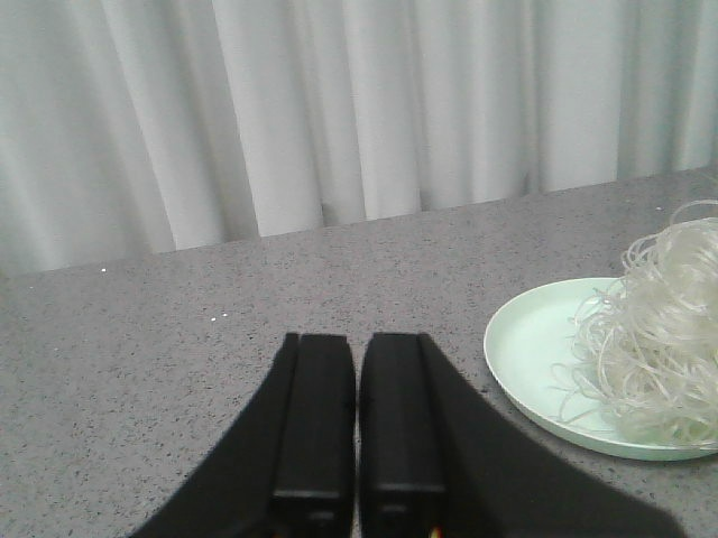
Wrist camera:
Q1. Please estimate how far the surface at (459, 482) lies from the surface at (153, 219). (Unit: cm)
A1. About 72.0 centimeters apart.

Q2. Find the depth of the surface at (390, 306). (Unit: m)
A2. Looks like 0.503 meters.

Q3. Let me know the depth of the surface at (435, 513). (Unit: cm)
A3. The camera is 7.7 centimeters from the surface at (435, 513).

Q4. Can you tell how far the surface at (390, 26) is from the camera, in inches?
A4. About 24.1 inches from the camera.

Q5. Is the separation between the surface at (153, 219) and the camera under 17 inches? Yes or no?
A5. No

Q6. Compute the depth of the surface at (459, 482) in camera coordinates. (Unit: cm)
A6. About 7.1 centimeters.

